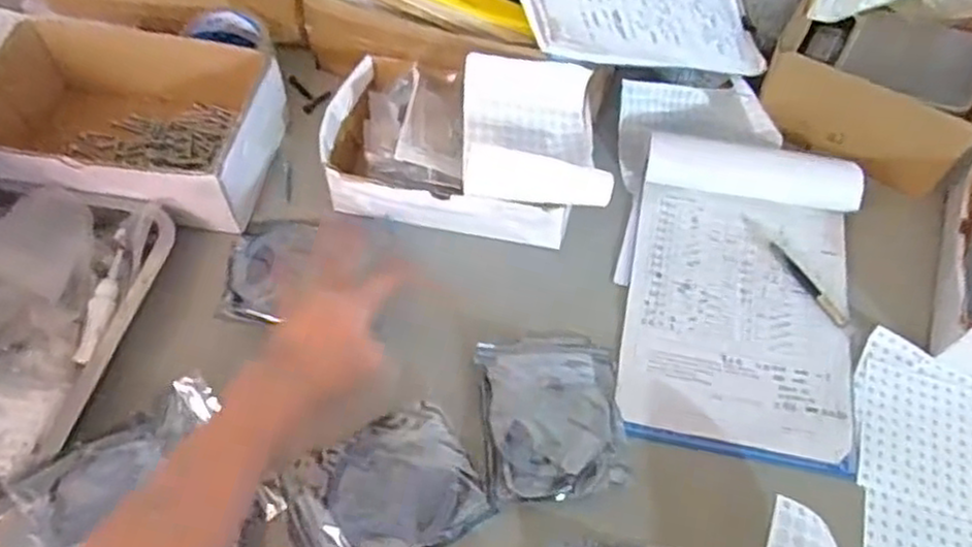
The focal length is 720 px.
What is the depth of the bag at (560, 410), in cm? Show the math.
Edges: (550, 337), (550, 502)
Actual span ~ 14.0 cm
Span in pixels = 502 - 337 = 165 px
Distance from the camera = focal length * actual span / span in pixels = 720 * 14.0 / 165 = 61.1 cm
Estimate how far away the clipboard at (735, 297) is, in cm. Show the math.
Edges: (740, 145), (740, 448)
Actual span ~ 28.8 cm
Span in pixels = 448 - 145 = 303 px
Distance from the camera = focal length * actual span / span in pixels = 720 * 28.8 / 303 = 68.4 cm
